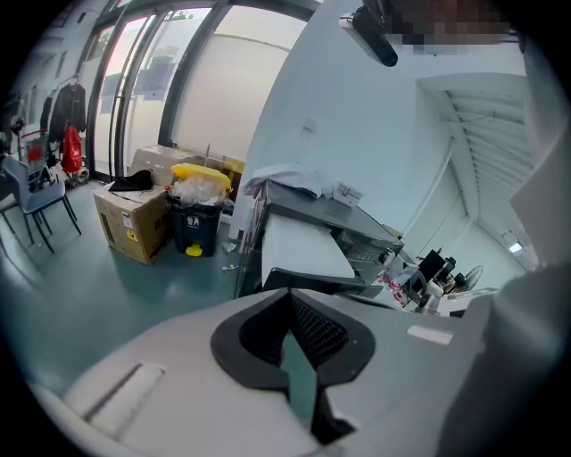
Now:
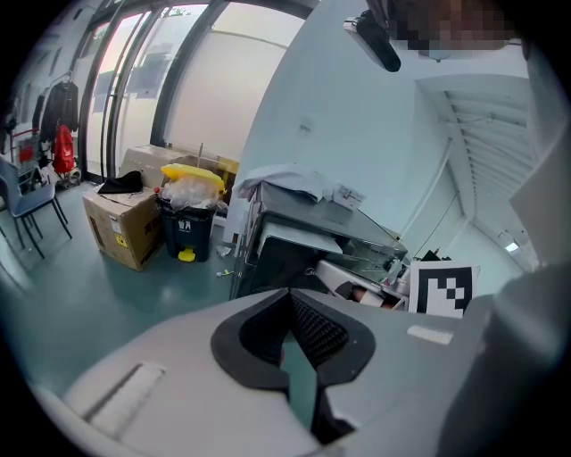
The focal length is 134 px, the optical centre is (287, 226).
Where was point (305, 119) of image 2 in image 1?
[307, 120]
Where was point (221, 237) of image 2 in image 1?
[227, 234]
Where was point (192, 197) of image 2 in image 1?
[200, 195]
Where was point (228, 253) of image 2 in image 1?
[234, 248]
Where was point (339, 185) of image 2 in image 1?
[338, 183]
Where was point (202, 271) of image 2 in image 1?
[208, 266]
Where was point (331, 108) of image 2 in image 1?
[333, 109]
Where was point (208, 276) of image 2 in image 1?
[214, 270]
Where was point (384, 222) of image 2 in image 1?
[386, 221]
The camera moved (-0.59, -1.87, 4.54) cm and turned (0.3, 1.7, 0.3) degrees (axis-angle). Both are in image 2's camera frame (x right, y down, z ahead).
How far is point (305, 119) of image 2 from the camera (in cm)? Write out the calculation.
Same point in image 1: (307, 120)
Lens distortion: too large to triangulate
Depth by eye ~ 82.3 cm
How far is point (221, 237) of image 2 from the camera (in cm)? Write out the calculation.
Same point in image 1: (227, 234)
Lens distortion: small
Without the rotation = (227, 234) rotated by (-0.3, -1.7, -0.3) degrees = (222, 235)
Shift in y = 235 - 237 = -2 px, too small to triangulate
Depth by eye ~ 129.7 cm
